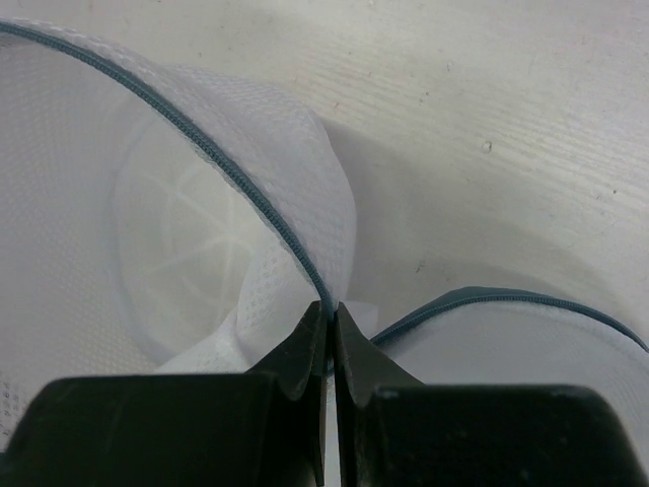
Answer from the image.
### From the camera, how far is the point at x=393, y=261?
About 8.3 in.

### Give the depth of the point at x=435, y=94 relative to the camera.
About 7.4 in.

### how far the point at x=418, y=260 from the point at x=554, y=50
About 4.3 in.

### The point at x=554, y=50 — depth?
About 6.6 in.

